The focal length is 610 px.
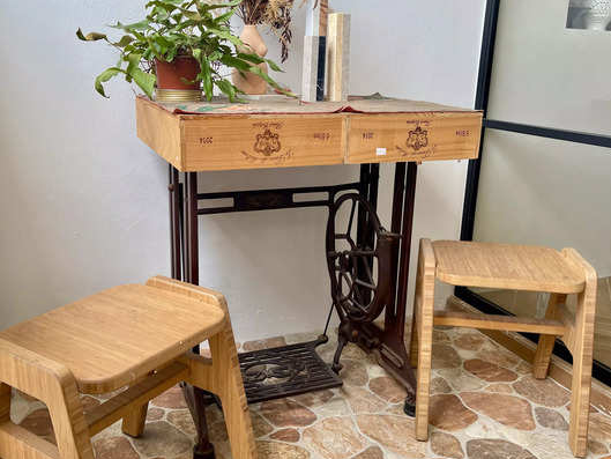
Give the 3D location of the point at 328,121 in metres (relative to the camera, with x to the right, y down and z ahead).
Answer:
(0.06, -0.29, 1.61)

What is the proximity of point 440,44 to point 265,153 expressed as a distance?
1271mm

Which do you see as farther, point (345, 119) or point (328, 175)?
point (328, 175)

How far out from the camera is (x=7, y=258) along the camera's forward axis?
2045mm

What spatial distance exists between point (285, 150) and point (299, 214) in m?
0.88

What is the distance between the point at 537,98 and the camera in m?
2.37

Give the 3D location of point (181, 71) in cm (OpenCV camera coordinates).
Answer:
(-36, -46, 174)

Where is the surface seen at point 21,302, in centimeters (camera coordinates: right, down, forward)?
(-99, 25, 210)

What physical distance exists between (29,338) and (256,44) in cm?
111

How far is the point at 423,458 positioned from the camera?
1.80 metres

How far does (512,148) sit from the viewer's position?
252 centimetres

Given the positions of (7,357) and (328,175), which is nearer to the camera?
(7,357)

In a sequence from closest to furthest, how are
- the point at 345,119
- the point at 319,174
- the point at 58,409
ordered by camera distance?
the point at 58,409
the point at 345,119
the point at 319,174

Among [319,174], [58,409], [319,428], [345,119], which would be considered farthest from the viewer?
[319,174]

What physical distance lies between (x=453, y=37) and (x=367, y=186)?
0.78 metres

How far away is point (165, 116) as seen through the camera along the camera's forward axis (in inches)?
61.4

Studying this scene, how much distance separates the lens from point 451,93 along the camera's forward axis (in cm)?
257

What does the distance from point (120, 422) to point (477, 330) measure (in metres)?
1.56

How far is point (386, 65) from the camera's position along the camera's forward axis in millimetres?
2422

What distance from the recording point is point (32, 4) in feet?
6.15

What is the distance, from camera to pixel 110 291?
1.62m

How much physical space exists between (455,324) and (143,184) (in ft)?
3.89

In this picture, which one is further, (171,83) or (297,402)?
(297,402)
